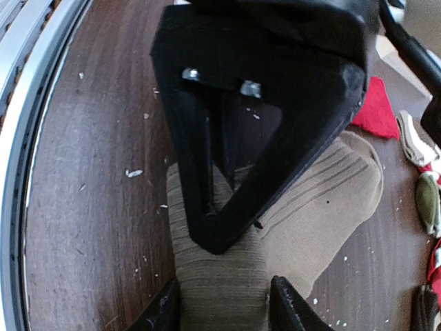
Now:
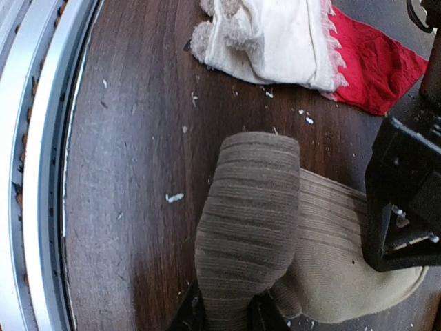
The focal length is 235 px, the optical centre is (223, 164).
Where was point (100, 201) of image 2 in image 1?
[65, 173]
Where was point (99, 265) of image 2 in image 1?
[58, 237]
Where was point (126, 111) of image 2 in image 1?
[97, 98]
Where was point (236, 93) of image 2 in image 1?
hidden
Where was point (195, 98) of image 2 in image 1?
[156, 92]
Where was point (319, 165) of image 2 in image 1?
hidden
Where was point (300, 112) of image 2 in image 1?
[248, 109]
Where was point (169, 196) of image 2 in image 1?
[129, 172]
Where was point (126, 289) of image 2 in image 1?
[83, 264]
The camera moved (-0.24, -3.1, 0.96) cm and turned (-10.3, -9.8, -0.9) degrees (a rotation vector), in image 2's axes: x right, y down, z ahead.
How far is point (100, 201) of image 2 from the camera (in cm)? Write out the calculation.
In image 1: (65, 173)
Lens distortion: too large to triangulate
Depth ≈ 9.4 cm
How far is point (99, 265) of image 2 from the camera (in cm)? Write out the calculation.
In image 1: (58, 237)
Lens distortion: too large to triangulate
Depth ≈ 9.0 cm
